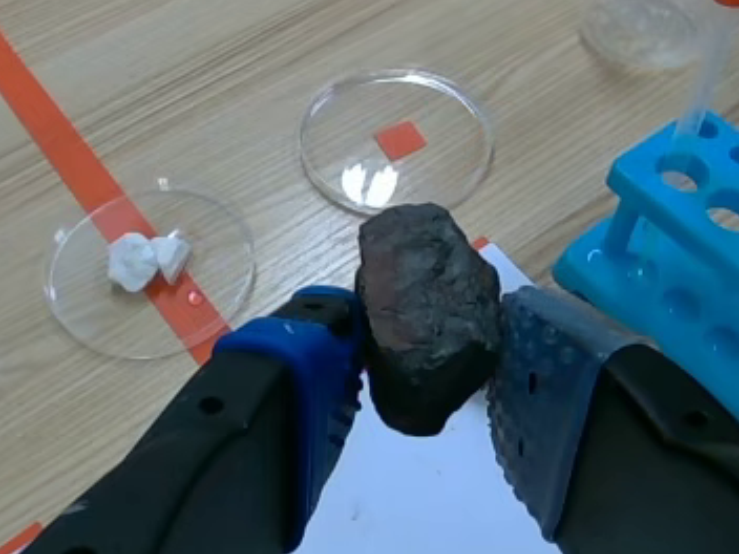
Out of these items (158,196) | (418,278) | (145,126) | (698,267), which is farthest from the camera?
(145,126)

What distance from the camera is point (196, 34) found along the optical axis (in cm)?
43.1

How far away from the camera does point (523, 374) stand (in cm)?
13.1

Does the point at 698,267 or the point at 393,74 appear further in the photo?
the point at 393,74

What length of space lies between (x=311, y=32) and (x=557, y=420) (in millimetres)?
346

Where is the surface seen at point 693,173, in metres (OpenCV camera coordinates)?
(0.111, -0.035, 0.290)

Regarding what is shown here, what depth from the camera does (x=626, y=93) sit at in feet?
1.32

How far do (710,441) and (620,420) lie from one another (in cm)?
1.4

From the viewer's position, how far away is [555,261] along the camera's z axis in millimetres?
348

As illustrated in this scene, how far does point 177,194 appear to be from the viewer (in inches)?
14.53

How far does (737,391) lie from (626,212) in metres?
0.07

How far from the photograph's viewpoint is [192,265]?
0.35 m

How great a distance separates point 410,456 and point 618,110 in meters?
0.20

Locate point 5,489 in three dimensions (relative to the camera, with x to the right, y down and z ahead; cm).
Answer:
(-13.3, 7.8, 29.2)

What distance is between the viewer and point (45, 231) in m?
0.36

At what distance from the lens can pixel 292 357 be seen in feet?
0.37

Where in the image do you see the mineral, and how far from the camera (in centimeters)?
(425,315), 13.1 centimeters

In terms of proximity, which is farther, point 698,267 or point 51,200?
point 51,200
